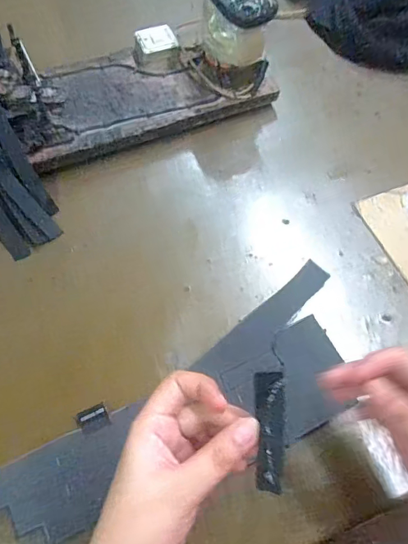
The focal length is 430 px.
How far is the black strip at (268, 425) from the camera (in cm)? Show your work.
Endpoints: (271, 371), (273, 494)
Real span ≈ 6.8 cm
Span in the image = √((273 - 271)² + (494 - 371)²) = 123 px
Depth = focal length × real span / span in the image = 430 × 6.8 / 123 = 23.8 cm
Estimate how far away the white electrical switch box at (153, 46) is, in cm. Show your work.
Endpoints: (134, 50), (177, 39)
Real span ≈ 5.5 cm
Span in the image = √((177 - 134)² + (50 - 39)²) = 44 px
Depth = focal length × real span / span in the image = 430 × 5.5 / 44 = 53.8 cm
